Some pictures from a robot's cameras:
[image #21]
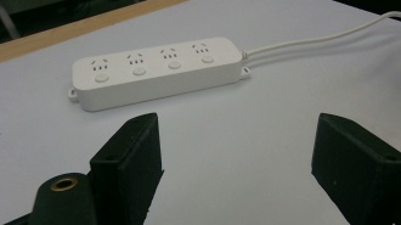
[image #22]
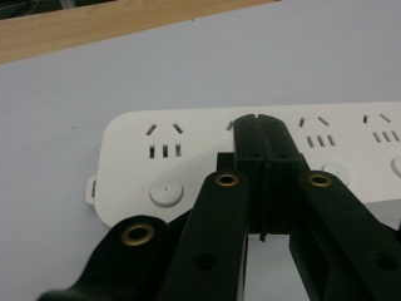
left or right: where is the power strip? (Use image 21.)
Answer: left
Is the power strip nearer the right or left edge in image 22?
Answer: right
